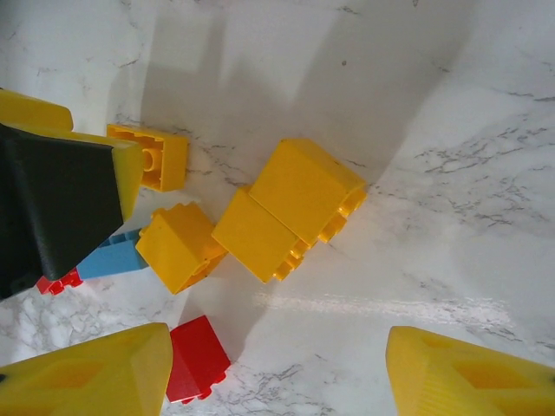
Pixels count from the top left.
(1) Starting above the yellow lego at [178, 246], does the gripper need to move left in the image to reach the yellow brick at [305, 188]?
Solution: No.
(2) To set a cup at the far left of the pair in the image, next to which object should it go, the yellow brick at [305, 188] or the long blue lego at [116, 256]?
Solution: The long blue lego.
